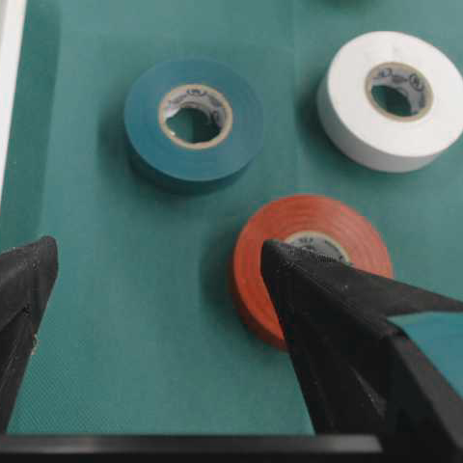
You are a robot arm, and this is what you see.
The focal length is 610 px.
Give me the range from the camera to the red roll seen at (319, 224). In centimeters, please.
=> 28.5 centimeters.
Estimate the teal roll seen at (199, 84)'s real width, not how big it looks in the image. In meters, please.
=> 0.067 meters.
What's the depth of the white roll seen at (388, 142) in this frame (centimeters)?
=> 30.3 centimeters.
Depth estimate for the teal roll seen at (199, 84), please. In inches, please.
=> 12.1 inches.
